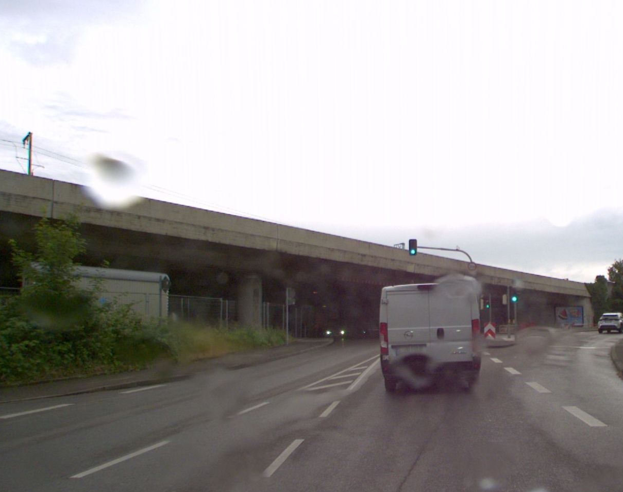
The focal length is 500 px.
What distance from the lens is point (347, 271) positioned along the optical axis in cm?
3933

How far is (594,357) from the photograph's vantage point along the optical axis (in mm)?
14905

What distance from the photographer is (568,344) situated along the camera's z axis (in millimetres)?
20948

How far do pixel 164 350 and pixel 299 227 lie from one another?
17181mm

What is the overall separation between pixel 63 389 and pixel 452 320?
31.0ft

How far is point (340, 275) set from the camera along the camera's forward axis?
39.0 meters

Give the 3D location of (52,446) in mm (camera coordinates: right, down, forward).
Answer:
(-3194, 2586, 7232)

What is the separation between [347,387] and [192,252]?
22.9m

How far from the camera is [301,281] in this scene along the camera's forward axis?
40402 mm

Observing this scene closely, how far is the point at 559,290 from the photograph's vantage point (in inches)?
2156

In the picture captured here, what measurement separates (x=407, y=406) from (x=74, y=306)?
10990mm

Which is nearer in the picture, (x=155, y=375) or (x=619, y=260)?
(x=155, y=375)

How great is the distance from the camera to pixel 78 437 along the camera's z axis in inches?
304

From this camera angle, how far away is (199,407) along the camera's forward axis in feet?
31.8

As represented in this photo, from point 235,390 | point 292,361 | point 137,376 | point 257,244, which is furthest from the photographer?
point 257,244

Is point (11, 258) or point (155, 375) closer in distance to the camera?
point (155, 375)

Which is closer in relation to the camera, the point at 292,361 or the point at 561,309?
the point at 292,361

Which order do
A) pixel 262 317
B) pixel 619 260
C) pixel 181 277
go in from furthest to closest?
pixel 619 260 → pixel 181 277 → pixel 262 317

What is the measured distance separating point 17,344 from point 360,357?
10.2 meters

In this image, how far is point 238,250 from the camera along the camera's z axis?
3326cm

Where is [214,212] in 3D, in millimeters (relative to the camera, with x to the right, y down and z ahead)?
(-4946, -1687, 30786)

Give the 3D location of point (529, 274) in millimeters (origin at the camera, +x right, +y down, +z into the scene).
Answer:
(23791, 2866, 50889)

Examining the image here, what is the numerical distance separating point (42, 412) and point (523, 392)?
8865 millimetres
